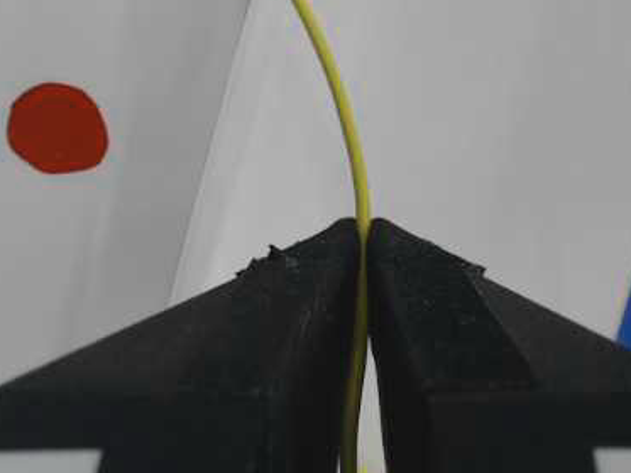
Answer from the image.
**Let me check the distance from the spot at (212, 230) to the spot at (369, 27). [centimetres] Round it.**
roughly 5 centimetres

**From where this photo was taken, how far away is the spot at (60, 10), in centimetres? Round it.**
About 18 centimetres.

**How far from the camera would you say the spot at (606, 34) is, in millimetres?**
Somewhere near 207 millimetres.

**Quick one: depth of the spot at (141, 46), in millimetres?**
178 millimetres from the camera.

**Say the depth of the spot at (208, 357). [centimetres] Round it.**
It's about 9 centimetres away.

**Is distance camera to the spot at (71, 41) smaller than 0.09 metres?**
no

